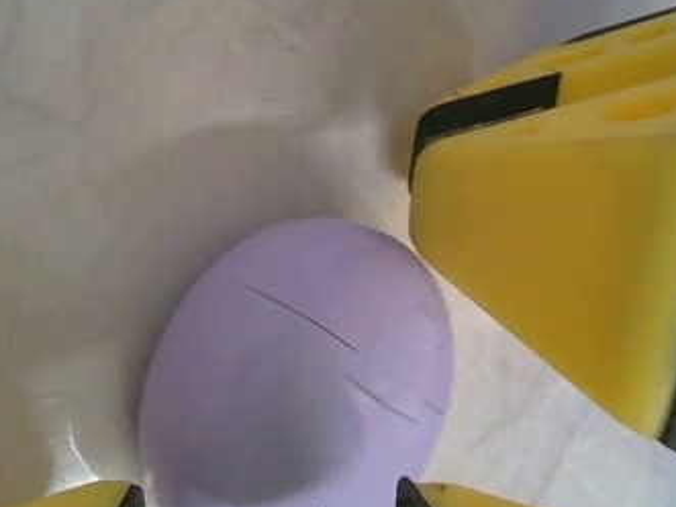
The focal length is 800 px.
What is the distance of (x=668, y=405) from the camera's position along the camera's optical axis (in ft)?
0.29

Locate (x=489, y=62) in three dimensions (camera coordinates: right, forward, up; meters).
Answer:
(0.027, 0.144, 0.034)

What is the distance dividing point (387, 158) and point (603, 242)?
1.87 inches

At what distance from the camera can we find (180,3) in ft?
0.31

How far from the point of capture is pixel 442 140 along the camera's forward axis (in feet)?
0.35

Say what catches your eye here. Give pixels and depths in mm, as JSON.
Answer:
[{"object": "case", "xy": [299, 393], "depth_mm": 97}]

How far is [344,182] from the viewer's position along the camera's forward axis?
123mm

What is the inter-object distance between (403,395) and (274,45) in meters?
0.05

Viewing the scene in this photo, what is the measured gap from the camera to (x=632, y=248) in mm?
86

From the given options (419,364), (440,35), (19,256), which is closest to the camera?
(19,256)

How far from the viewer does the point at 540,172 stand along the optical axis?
0.09m

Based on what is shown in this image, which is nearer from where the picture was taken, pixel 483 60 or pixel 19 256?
pixel 19 256

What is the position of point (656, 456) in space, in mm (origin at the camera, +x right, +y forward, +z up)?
(99, 262, -63)

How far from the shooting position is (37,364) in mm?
90

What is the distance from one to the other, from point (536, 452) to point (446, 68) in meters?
0.10

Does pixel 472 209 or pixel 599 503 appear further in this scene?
pixel 599 503

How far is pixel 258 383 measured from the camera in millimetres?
95

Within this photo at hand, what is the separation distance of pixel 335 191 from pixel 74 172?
44 millimetres
